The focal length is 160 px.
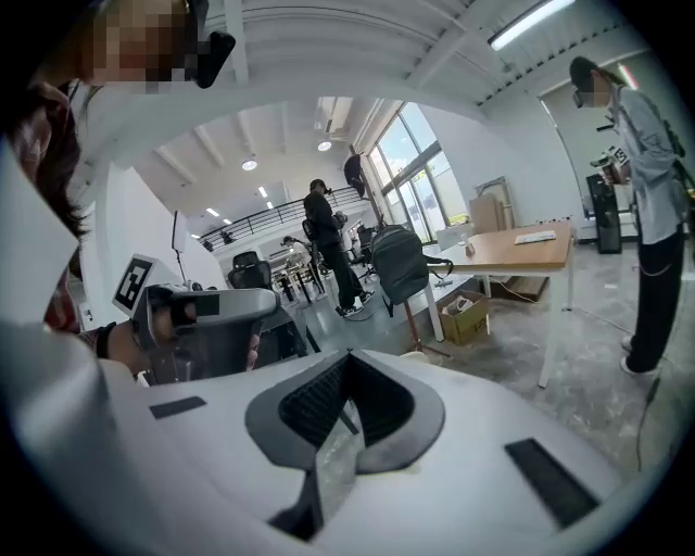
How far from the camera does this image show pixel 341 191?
22.628 feet

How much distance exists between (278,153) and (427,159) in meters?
5.61

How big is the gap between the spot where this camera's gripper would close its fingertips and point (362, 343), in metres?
1.34

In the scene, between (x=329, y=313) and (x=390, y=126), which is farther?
(x=390, y=126)

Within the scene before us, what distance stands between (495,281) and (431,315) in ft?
3.26

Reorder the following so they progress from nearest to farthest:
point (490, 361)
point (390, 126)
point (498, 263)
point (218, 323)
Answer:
point (218, 323) < point (498, 263) < point (490, 361) < point (390, 126)

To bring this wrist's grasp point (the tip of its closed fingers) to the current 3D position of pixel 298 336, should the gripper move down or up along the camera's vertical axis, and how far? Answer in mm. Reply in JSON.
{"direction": "down", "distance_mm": 233}

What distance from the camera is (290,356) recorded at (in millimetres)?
661

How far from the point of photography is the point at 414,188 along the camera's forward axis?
489.9 centimetres

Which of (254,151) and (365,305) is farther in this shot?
(254,151)

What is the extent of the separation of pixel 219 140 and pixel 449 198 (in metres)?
7.78

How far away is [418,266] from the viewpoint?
963 mm

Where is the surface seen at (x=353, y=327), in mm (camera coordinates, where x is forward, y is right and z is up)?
(1671, 39, -598)

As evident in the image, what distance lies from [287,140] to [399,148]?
4.07 meters

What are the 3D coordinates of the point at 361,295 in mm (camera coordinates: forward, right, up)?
(2253, 158, -350)

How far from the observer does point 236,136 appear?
410.9cm

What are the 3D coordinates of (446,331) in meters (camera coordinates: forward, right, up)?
(1.295, 0.871, -0.548)

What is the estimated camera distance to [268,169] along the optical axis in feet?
18.45

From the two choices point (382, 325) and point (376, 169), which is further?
point (376, 169)

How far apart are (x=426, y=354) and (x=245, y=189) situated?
7627mm

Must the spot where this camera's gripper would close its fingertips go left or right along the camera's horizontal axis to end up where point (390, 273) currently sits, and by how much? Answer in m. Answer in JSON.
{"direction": "right", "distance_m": 0.239}

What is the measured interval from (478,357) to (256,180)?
25.860 ft

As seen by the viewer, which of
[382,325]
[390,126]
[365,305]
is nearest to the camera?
[382,325]

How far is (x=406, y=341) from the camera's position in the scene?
4.652 feet

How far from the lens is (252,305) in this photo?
13.5 centimetres

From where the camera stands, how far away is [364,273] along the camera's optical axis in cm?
380.0

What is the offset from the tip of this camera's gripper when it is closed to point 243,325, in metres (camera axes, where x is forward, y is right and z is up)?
(0.028, -0.093, 0.001)
